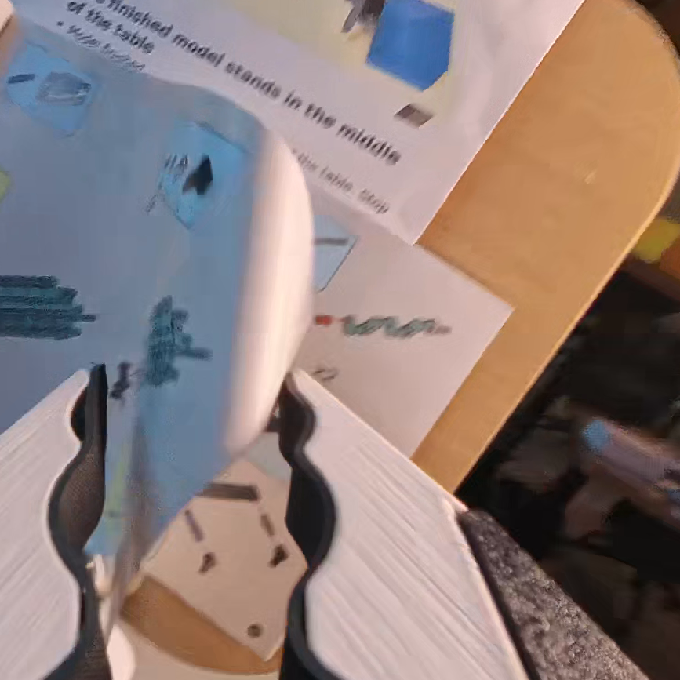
Can you tell how far the curling page at <204, 276> is from the camera? Roughly is fine. Write numbers in words.
five inches
depth of the spot at <655, 46>
Roughly is fine. Write numbers in words.
eight inches
I'd like to know the distance between the spot at <241, 245> and the spot at <352, 245>. Roughly is fine. Write numbers in words.
three inches
How far off is the spot at <438, 646> from whoever took this picture? Roughly is fine. Write numbers in words.
three inches
Need to know the nearer one: the spot at <241, 245> or the spot at <361, 254>.
the spot at <241, 245>
Need depth of the spot at <352, 245> from the camera. Roughly is fine. Write numbers in words.
eight inches
Tell me the distance between the spot at <438, 646> and the spot at <655, 46>. Roughly is fine. Write numbers in words.
eight inches
What's the distance from my viewpoint to the spot at <130, 481>? Roughly is fine. Write numbers in words.
five inches
